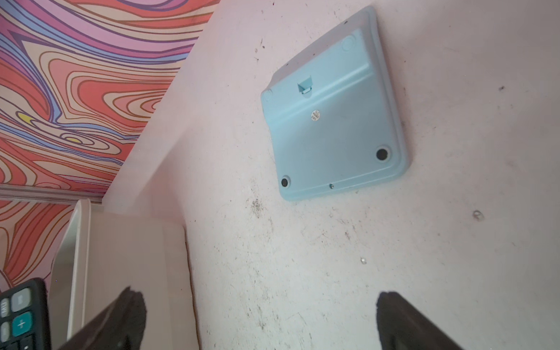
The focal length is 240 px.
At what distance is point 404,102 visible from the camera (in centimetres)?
19.4

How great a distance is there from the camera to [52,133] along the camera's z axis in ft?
1.936

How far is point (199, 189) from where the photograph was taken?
0.380 m

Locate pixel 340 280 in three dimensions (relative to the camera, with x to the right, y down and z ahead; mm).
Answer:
(49, 82, 206)

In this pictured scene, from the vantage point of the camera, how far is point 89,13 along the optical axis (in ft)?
1.364

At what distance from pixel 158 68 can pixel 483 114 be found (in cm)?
59.1

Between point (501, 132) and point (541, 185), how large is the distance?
0.033 m

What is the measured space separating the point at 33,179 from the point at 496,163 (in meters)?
1.047

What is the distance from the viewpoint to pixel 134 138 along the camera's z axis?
0.682 metres

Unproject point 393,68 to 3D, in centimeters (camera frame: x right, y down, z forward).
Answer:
(9.2, -8.2, 20.3)

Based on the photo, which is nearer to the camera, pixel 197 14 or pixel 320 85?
pixel 320 85

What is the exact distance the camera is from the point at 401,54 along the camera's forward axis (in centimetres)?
20.0

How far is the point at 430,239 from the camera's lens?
0.557ft

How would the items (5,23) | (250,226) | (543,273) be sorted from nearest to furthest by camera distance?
(543,273) → (250,226) → (5,23)

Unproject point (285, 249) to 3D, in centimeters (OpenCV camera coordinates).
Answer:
(0.5, 7.1, 24.9)

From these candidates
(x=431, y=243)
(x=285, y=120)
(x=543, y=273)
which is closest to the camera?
(x=543, y=273)

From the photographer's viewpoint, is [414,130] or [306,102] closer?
[414,130]

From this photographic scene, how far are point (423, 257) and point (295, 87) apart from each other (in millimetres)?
162

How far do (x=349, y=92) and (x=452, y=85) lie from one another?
0.224 feet

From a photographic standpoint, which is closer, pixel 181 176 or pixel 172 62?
pixel 181 176

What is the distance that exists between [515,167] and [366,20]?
14.1cm

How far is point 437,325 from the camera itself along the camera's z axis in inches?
6.34

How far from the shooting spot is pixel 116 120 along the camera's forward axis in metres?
0.614
